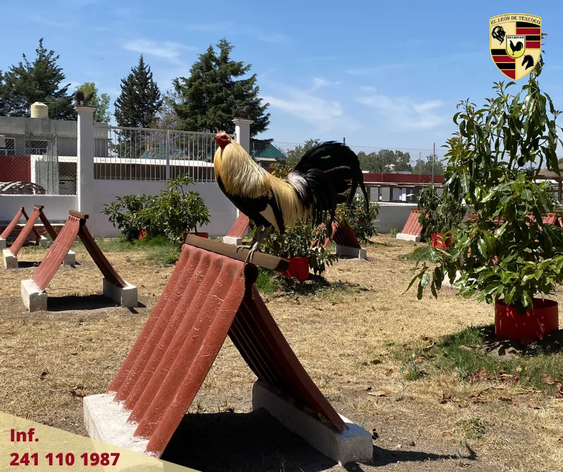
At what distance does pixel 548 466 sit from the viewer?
335 cm

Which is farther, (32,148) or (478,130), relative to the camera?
(32,148)

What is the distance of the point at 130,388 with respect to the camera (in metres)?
3.74

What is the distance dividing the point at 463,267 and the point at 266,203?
2.19 m

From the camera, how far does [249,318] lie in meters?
3.23

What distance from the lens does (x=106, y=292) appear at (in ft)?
26.6

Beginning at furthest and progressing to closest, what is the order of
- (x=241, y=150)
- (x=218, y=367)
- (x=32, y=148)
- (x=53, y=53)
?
1. (x=53, y=53)
2. (x=32, y=148)
3. (x=218, y=367)
4. (x=241, y=150)

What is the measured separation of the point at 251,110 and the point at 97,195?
28178 millimetres

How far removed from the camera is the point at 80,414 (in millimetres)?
4078

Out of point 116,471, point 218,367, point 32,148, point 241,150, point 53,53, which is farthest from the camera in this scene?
point 53,53

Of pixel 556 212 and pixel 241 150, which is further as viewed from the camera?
pixel 556 212

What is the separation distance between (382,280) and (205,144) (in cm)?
899

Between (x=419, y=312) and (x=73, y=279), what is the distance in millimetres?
5854

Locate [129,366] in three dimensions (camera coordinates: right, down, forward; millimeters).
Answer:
(-1104, 947, 3945)

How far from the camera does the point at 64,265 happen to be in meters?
10.8

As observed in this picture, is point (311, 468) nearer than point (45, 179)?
Yes

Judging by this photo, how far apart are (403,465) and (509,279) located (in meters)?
2.24

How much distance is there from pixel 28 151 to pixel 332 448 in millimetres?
30613

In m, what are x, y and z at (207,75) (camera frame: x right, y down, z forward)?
(-5.73, -12.47, 42.25)

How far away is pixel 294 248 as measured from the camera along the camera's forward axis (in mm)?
8742

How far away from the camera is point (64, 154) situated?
2741 cm

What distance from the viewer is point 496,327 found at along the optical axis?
5.53 meters

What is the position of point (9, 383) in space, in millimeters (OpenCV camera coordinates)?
(-2293, 1244, 4590)
